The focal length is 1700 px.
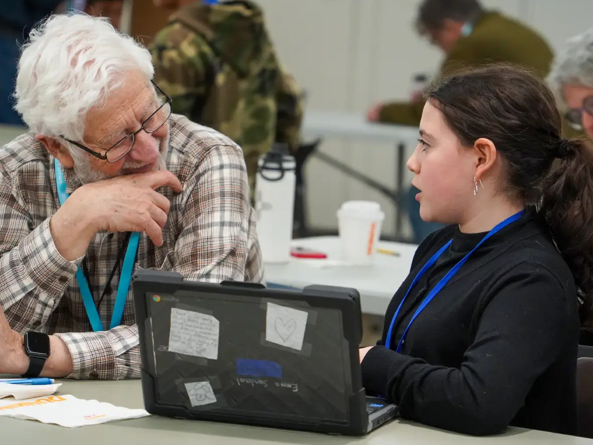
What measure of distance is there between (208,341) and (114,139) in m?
0.88

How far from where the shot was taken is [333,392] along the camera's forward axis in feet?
7.50

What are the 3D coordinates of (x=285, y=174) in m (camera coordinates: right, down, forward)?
(-0.03, -0.13, 4.43)

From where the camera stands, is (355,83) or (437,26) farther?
(355,83)

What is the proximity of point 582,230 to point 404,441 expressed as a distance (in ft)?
1.74

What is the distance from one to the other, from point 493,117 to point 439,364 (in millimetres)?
394

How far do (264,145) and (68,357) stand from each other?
339 centimetres

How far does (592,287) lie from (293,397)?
1.96ft

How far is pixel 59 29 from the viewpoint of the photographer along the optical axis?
10.3 feet

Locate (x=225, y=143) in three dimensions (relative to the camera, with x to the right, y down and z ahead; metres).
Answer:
(-0.14, -0.15, 3.30)

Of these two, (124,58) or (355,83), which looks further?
(355,83)

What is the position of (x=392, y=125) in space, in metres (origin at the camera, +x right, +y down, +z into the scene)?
(0.58, -0.58, 10.29)

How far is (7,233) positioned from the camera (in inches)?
127

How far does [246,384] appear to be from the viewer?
2.35 m

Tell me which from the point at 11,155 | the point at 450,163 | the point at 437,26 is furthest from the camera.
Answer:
the point at 437,26

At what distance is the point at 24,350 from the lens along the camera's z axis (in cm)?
281

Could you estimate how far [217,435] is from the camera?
7.64 feet

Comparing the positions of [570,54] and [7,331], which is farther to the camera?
[570,54]

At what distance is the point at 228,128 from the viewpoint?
5961mm

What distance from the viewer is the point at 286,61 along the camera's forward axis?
12.5 m

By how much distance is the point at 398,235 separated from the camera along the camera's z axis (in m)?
11.0

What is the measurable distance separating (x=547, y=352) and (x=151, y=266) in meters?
1.07

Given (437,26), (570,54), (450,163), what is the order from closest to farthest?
(450,163), (570,54), (437,26)
